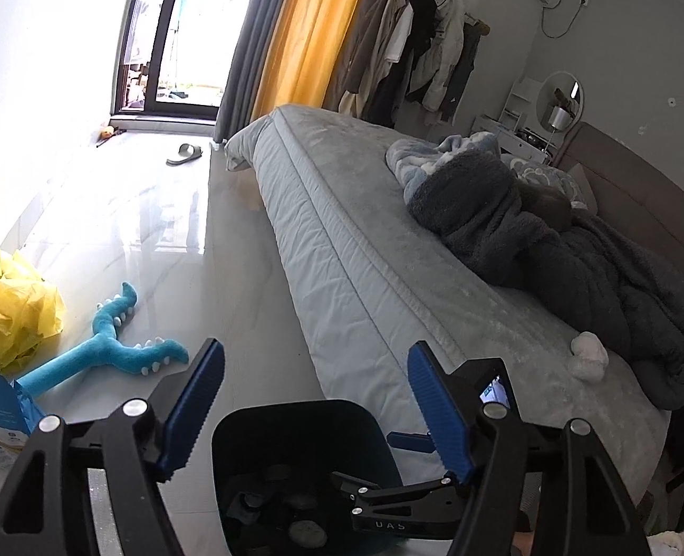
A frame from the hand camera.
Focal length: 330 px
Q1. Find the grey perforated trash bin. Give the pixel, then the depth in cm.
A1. I don't see a grey perforated trash bin.

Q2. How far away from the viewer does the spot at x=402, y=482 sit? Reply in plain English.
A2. 34.4cm.

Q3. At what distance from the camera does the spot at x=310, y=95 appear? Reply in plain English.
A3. Estimated at 173.1cm.

